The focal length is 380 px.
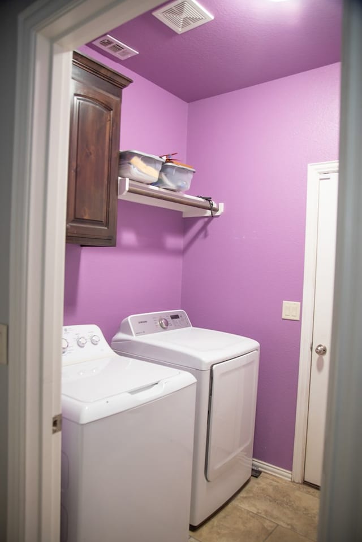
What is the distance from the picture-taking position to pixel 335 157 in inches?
91.7

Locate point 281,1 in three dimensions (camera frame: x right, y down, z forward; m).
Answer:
(0.46, -1.25, 1.74)

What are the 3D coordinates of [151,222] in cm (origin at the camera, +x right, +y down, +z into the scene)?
(-21, -35, 272)

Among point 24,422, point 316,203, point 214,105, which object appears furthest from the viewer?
point 214,105

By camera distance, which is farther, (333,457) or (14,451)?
(14,451)

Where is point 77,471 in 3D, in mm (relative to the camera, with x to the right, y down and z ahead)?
(-364, 704, 1323)

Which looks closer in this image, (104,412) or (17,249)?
(17,249)

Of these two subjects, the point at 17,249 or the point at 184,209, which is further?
the point at 184,209

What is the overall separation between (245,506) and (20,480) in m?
1.63

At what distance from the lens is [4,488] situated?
1.13 meters

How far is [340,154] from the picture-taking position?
2.07ft

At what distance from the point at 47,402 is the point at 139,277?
5.24ft

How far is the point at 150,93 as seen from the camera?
2645 mm

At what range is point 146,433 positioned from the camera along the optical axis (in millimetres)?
1556

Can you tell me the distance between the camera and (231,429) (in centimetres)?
218

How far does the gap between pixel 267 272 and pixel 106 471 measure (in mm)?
1654

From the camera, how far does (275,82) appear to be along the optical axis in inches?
100

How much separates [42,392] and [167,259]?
1885mm

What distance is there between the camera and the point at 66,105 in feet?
3.62

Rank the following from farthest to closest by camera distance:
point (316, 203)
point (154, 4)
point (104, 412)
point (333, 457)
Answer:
point (316, 203) → point (104, 412) → point (154, 4) → point (333, 457)

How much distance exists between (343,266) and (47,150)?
0.84 metres

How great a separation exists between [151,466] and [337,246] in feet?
4.39

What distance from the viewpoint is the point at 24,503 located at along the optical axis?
1.07 metres
